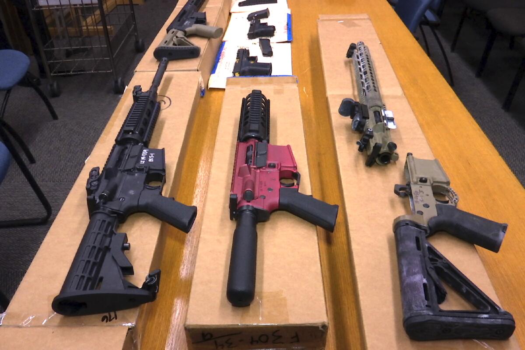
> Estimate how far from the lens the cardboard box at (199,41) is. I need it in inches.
Approximately 78.3 in.
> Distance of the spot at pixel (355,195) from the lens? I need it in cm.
Roughly 135.2 cm from the viewpoint.
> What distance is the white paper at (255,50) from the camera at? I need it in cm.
I'd say 205.5 cm.
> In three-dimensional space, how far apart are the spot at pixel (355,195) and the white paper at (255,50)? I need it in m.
They're about 0.923 m apart.
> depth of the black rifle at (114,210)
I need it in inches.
50.2 in.
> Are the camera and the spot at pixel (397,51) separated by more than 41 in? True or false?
true
